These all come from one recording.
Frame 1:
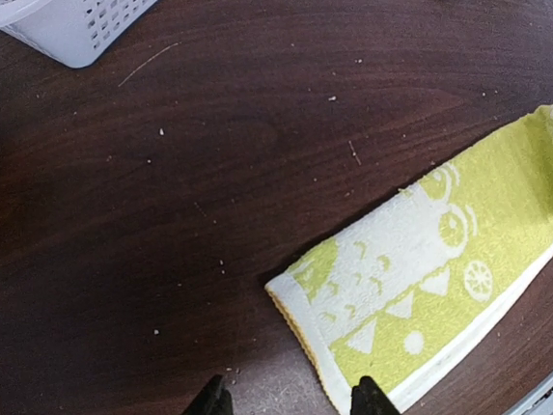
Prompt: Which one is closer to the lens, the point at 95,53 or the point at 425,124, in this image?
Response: point at 95,53

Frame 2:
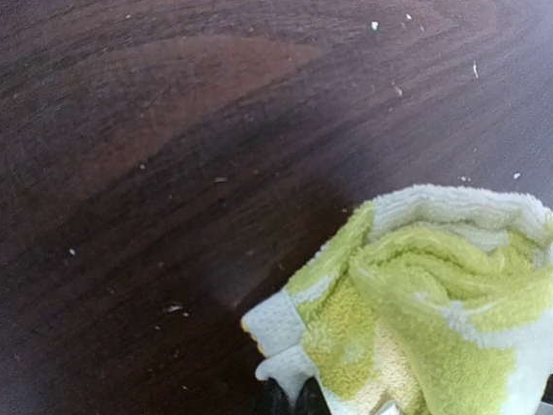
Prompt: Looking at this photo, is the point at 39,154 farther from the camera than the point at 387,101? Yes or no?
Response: No.

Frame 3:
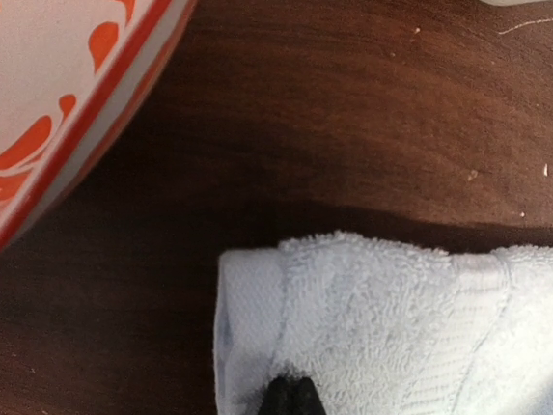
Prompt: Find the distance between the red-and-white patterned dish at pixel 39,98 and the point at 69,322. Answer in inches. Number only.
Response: 2.7

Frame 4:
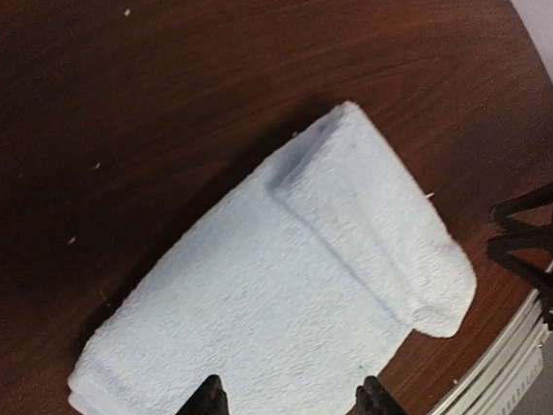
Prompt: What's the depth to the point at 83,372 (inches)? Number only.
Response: 6.0

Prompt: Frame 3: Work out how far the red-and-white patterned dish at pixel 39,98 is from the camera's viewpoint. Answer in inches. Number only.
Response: 2.7

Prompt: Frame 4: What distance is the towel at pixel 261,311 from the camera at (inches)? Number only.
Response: 7.5

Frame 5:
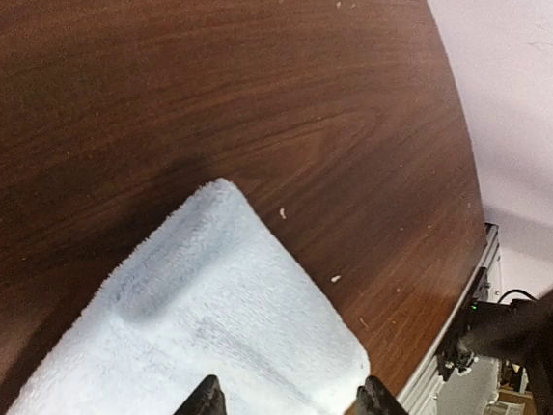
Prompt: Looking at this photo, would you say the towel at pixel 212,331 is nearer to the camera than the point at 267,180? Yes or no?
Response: Yes.

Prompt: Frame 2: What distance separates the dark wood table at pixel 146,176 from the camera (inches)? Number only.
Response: 3.0

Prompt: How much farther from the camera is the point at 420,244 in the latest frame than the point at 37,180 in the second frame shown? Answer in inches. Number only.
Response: 9.9

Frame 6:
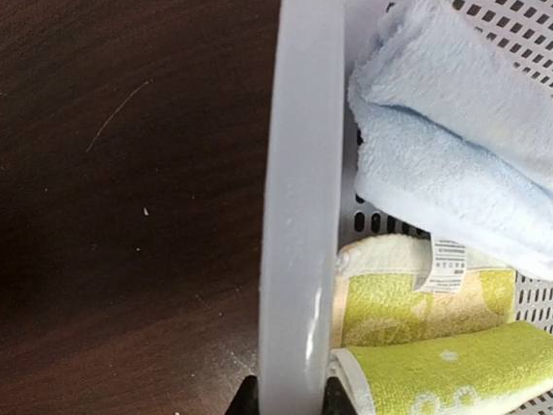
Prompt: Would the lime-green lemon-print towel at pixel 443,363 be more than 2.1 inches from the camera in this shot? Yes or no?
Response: Yes.

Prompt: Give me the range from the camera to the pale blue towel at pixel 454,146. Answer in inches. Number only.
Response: 5.3

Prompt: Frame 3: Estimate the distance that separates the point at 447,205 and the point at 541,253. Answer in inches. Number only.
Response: 1.9

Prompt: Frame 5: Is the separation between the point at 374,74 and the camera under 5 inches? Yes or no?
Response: No.

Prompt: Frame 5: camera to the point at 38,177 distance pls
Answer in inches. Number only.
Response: 4.6

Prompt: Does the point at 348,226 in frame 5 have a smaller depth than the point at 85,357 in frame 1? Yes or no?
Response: No.

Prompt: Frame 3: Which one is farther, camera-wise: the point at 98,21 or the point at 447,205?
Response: point at 447,205

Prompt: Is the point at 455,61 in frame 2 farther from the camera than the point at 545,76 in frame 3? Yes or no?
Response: Yes.

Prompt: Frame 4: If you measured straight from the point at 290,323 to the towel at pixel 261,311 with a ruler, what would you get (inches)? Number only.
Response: 0.8

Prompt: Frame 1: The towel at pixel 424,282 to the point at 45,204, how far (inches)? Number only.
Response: 10.2

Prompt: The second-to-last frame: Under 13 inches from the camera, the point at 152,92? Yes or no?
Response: Yes.

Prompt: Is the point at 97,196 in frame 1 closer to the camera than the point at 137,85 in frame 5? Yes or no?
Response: No.

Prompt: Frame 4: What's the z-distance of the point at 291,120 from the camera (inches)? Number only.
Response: 8.5

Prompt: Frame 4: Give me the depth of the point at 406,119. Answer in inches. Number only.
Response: 9.7

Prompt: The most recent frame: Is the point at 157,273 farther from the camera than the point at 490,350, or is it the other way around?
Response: point at 157,273

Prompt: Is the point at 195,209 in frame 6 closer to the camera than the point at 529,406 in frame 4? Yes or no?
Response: Yes.

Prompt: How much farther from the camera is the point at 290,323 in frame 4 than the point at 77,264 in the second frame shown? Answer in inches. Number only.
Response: 4.9

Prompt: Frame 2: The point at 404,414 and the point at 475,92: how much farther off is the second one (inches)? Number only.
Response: 1.4

